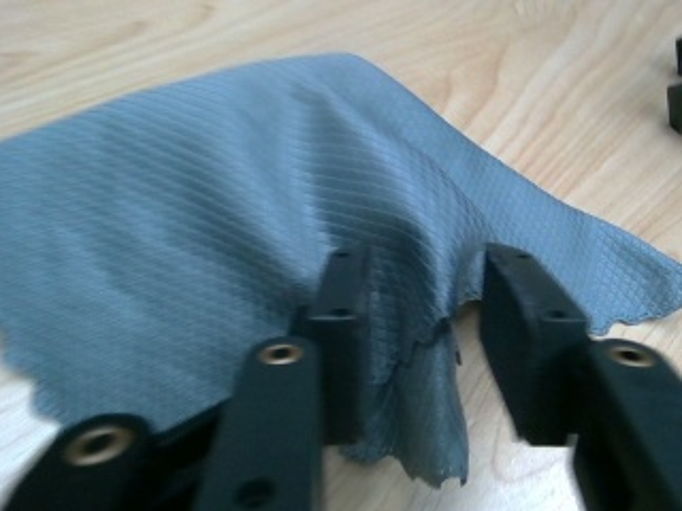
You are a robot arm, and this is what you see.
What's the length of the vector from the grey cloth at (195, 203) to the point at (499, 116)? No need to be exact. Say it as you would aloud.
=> Sixteen centimetres
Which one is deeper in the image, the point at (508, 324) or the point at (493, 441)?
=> The point at (493, 441)
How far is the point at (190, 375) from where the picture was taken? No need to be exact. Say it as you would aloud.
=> Ten centimetres
